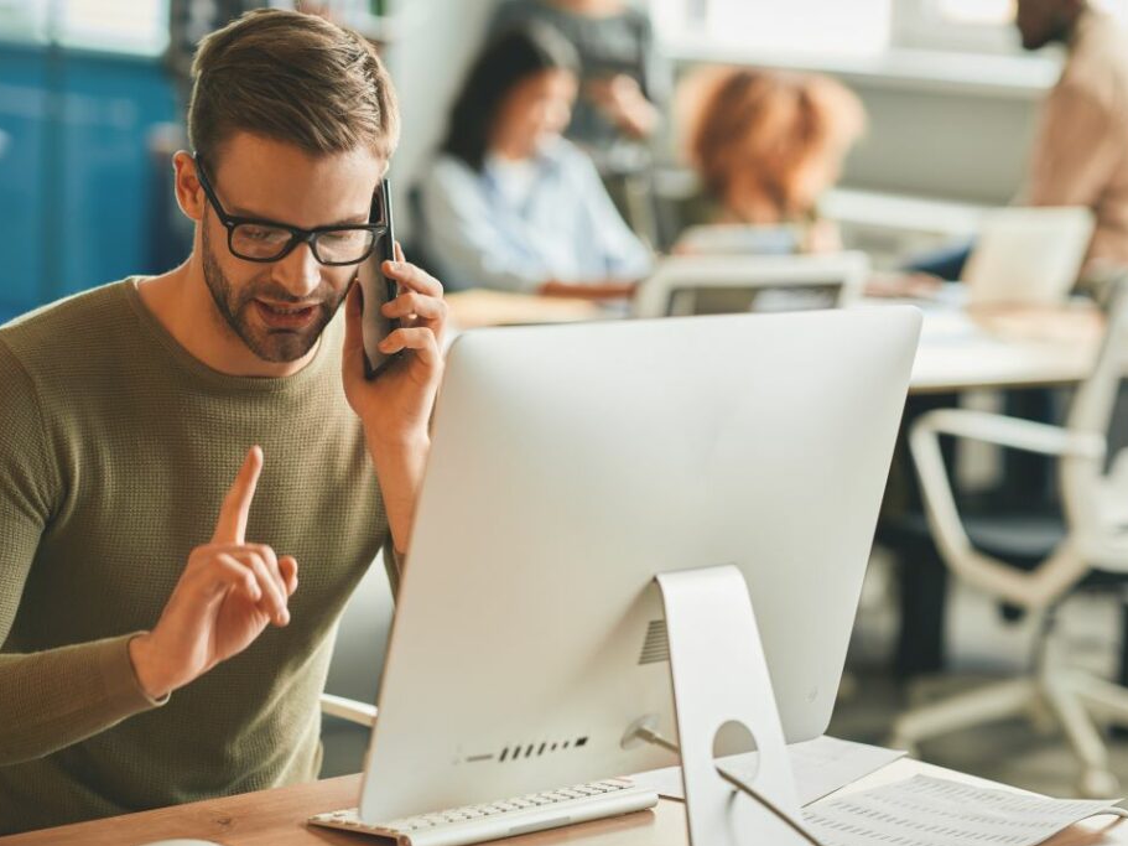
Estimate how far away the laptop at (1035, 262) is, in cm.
408.6
